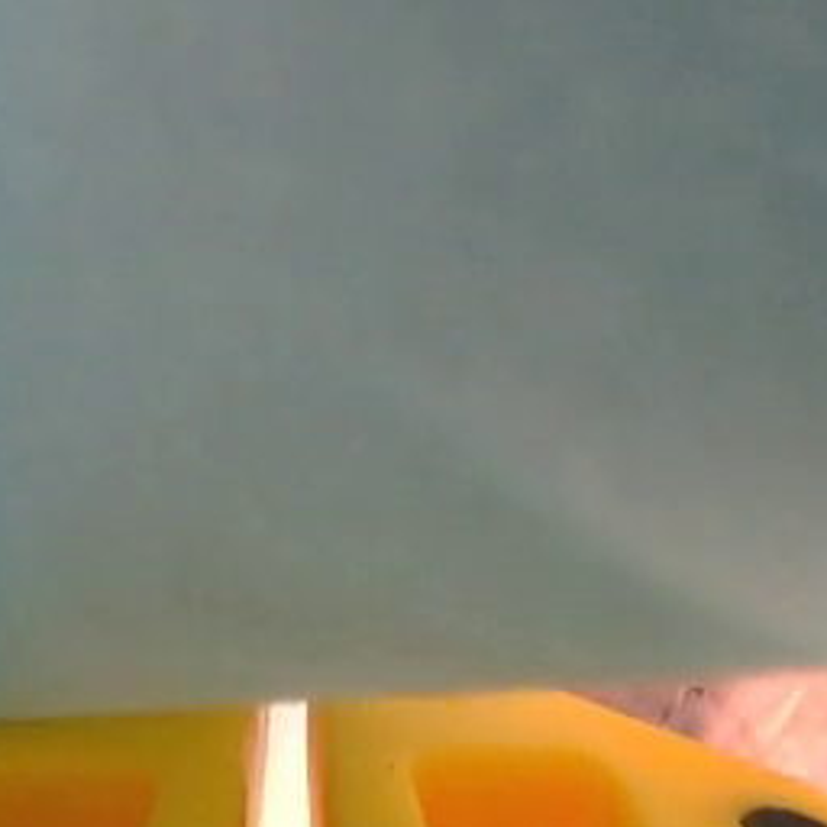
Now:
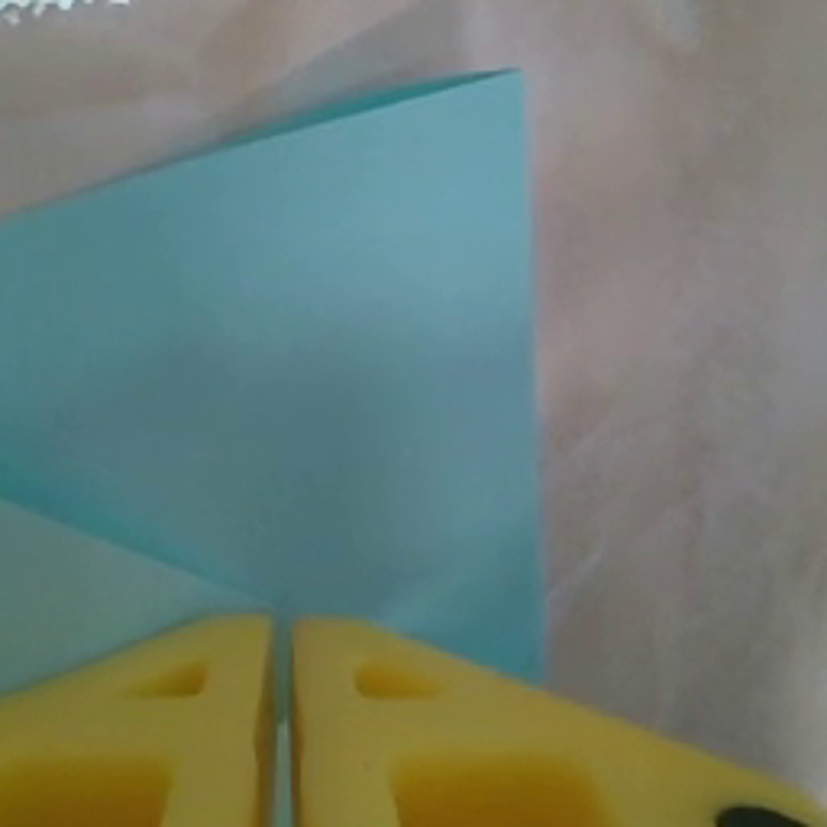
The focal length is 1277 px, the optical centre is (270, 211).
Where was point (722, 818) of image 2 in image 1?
on the gripper
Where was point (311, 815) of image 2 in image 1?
on the gripper
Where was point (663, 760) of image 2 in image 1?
on the gripper
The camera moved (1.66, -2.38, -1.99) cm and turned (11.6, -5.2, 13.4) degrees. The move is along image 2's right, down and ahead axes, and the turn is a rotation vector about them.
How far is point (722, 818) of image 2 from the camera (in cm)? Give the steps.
Same point in image 1: it moves with the camera, so can't triangulate
Estimated depth: about 6.3 cm
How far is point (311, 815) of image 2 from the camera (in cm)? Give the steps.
Same point in image 1: it moves with the camera, so can't triangulate
Estimated depth: about 6.4 cm
